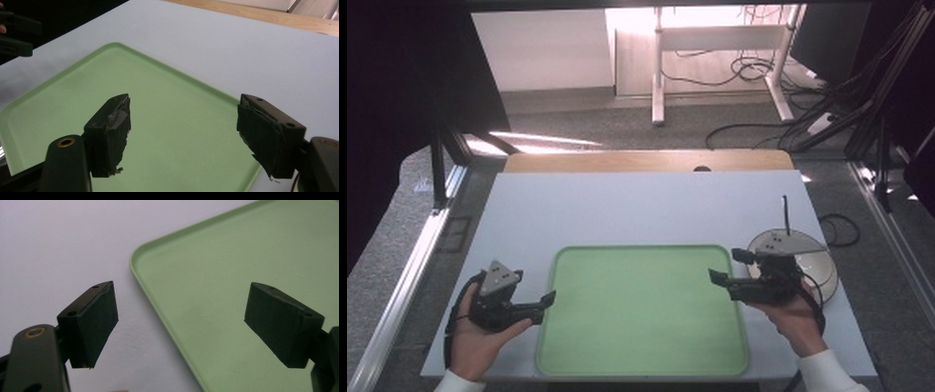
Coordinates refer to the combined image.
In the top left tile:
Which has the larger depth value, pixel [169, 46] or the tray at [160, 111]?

When pixel [169, 46] and the tray at [160, 111] are compared by camera distance, the farther is pixel [169, 46].

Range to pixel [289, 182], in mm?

Along the camera's viewing axis, pixel [289, 182] is 181 mm out.

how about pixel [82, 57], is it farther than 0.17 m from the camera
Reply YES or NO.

YES

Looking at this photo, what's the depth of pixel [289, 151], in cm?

Pixel [289, 151] has a depth from the camera of 6.8 cm.

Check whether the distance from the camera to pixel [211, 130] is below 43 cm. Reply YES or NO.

YES

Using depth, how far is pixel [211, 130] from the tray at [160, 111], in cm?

A string stretched from pixel [211, 130] to the tray at [160, 111] would measure 8.1 cm.

